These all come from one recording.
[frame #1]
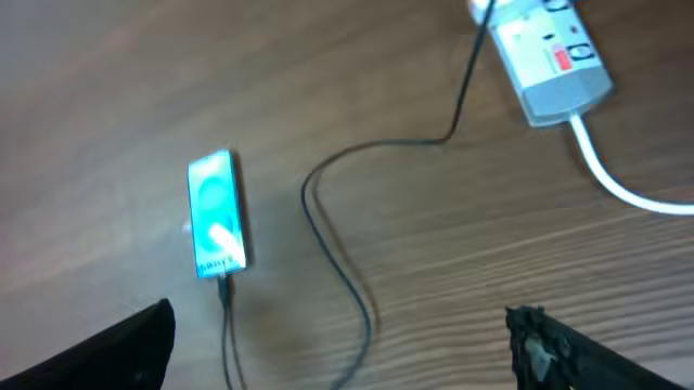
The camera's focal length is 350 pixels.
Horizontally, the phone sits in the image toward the left.
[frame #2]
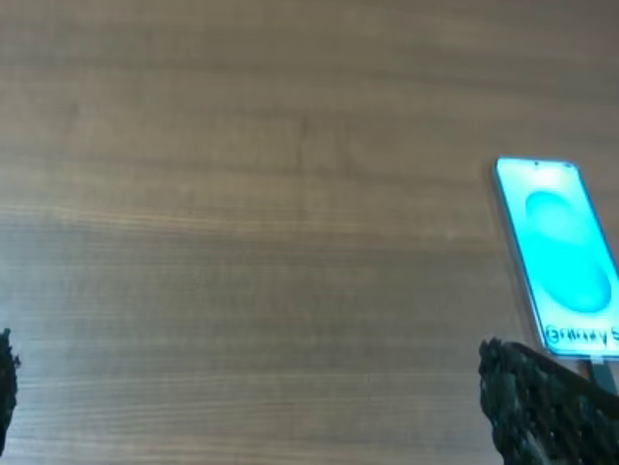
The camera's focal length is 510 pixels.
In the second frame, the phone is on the right.
